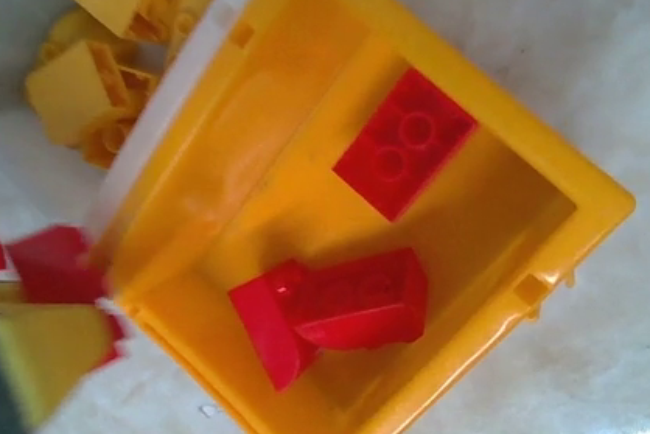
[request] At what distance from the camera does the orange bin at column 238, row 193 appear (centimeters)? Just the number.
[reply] 26.2
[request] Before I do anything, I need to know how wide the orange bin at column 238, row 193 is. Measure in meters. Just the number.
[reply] 0.119
